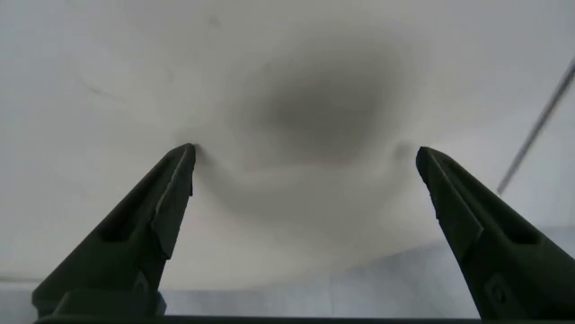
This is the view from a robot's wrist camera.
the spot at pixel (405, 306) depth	0.59 m
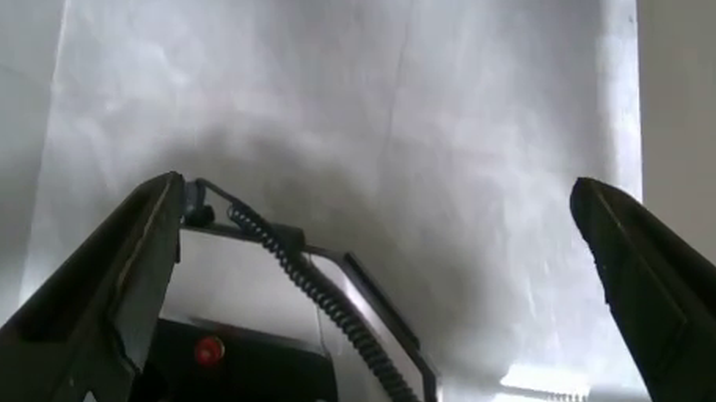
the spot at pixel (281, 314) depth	0.52 m
